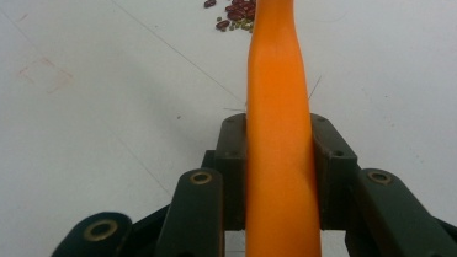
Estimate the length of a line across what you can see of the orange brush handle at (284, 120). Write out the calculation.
Actual span: about 2.1 cm
Edges: (248, 120), (309, 120)
Span in pixels = 309 - 248 = 61 px
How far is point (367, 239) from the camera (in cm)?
6.6
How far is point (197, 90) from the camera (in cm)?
23.4
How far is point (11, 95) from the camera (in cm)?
22.3
